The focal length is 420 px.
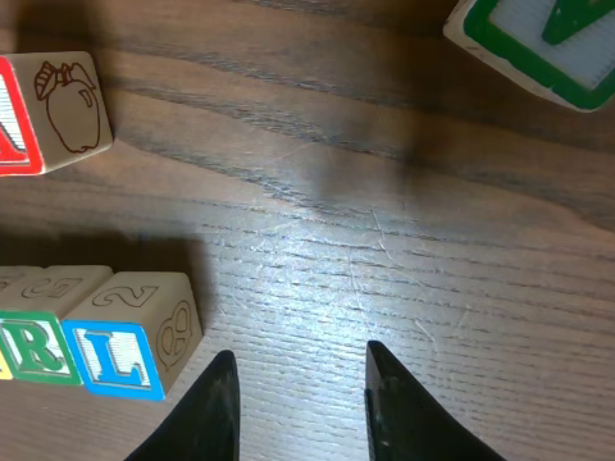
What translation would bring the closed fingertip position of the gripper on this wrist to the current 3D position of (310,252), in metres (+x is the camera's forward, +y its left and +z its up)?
(0.038, -0.005, 0.027)

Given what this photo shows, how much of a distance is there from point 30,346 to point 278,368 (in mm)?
85

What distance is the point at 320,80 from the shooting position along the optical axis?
0.364ft

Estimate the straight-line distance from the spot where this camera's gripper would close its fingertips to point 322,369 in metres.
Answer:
0.060

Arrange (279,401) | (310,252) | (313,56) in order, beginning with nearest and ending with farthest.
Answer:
(313,56) → (310,252) → (279,401)

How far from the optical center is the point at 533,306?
12.6 cm

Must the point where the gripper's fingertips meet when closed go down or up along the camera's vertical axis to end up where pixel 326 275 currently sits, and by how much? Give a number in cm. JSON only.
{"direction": "up", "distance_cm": 2.0}

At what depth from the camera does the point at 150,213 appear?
0.453 feet

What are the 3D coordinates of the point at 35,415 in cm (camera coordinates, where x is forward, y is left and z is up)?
(20.1, 13.7, -9.3)

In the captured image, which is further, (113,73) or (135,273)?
(135,273)

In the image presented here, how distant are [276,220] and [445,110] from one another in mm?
58

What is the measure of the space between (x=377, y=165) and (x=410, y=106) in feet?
0.059

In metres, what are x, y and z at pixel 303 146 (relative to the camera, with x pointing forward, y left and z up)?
(0.119, 0.001, 0.024)

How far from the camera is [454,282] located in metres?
0.128

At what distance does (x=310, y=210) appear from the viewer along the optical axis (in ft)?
0.417

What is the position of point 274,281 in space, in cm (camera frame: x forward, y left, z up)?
(14.0, 1.1, -1.7)

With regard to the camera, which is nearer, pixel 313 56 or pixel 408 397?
pixel 408 397

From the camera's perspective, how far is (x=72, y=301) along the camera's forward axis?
0.131 meters

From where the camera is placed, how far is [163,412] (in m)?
0.180

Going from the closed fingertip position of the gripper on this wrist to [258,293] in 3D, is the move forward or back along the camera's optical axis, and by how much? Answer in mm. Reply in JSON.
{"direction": "forward", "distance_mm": 49}

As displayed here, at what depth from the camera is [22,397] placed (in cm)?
19.7

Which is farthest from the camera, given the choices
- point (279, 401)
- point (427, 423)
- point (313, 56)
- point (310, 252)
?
point (279, 401)

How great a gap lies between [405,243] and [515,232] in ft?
0.099

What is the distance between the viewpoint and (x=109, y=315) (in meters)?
0.124

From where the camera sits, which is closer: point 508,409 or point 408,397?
point 408,397

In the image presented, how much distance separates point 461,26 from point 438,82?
0.105 ft

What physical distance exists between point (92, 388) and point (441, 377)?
11.7 cm
